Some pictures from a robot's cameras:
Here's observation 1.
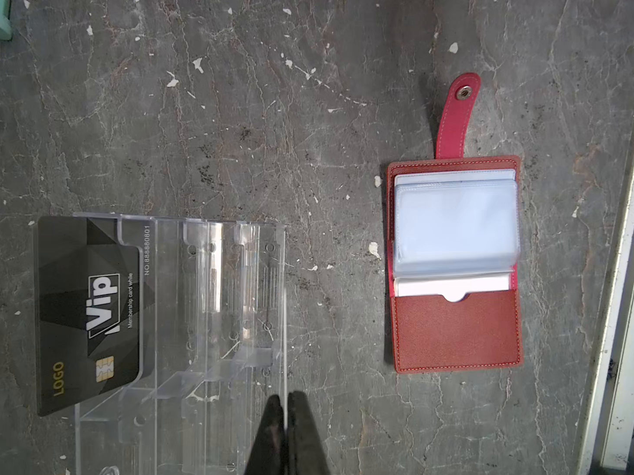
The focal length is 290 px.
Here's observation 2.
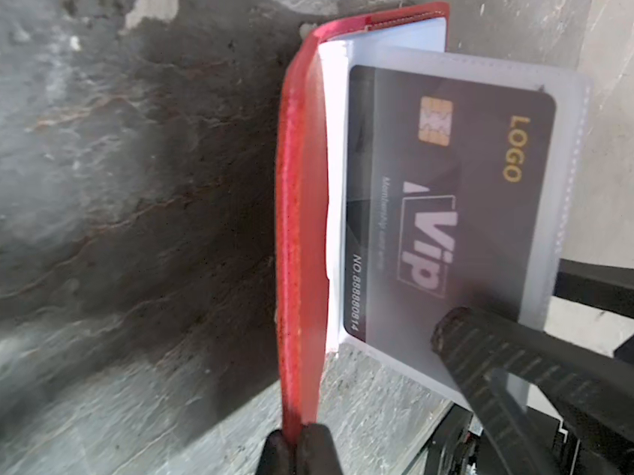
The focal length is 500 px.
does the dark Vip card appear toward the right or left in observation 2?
Right.
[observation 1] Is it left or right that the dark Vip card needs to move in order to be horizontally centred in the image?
Right.
